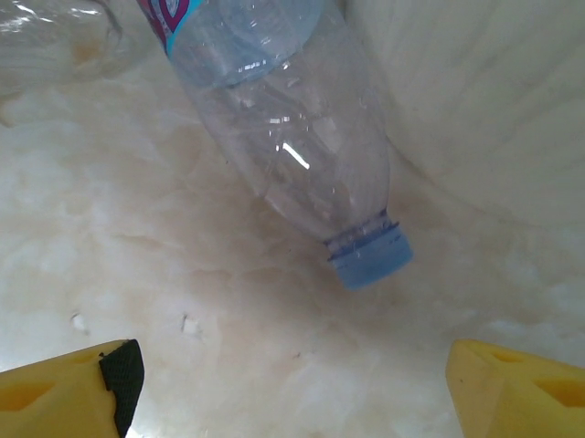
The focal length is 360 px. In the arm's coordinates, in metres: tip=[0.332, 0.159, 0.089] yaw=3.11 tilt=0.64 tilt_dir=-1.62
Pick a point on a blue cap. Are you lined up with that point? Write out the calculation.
Blue cap: pixel (370, 261)
Going straight down, the gripper lands at: (290, 328)
Error right in the image ≈ 0.029 m
Error up in the image ≈ 0.028 m
Image right, in the arm's axes = (cos(yaw), sin(yaw)) = (cos(3.11), sin(3.11)) = (-1.000, 0.032)
Image up, in the arm's axes = (-sin(yaw), cos(yaw)) = (-0.032, -1.000)
Move = error right × image right + error up × image up = 0.029 × (-1.000, 0.032) + 0.028 × (-0.032, -1.000) = (-0.030, -0.027) m
New position = tip + move = (0.332, 0.159) + (-0.030, -0.027) = (0.302, 0.132) m
Distance to move = √((-0.030)² + (-0.027)²) = 0.040 m
Lined up (within 0.02 m)? 0.040 ≥ 0.02, so no
